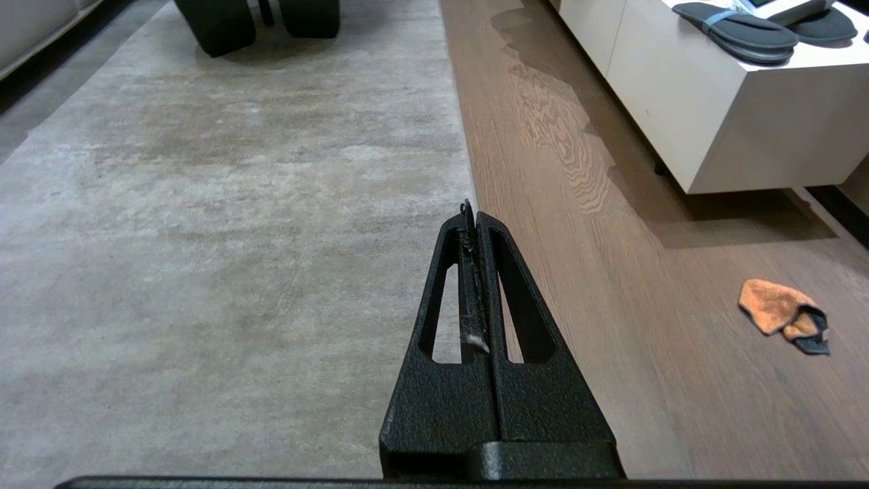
Would you mind estimating how wide the cloth at pixel 779,308 is?
Answer: 0.09 m
How far would I have to move to get from the cloth at pixel 779,308 to the rug at pixel 233,189 in a straight line?
Answer: 1.34 m
Find which of the cloth at pixel 779,308 and the black wheel at pixel 309,21 lies farther from the camera.
Answer: the black wheel
Tell me how far into the scene the rug sits, measured from the camera.
Answer: 1.23 m
